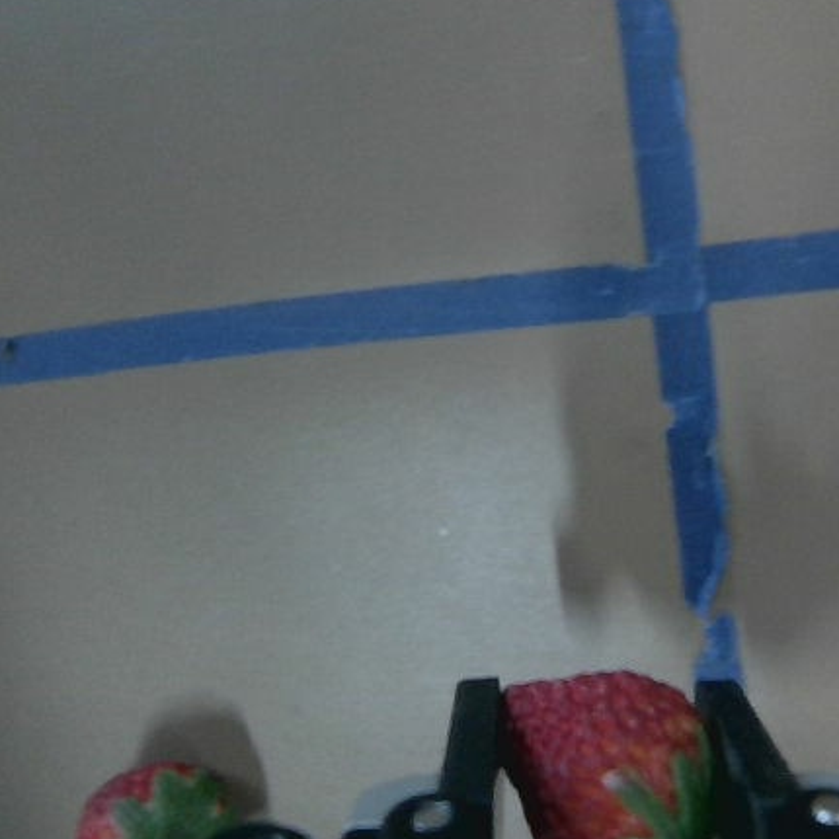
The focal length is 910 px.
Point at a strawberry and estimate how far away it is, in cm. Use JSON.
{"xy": [603, 750], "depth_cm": 12.3}
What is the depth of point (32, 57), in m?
0.172
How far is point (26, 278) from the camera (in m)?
0.184
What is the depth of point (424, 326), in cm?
16.9
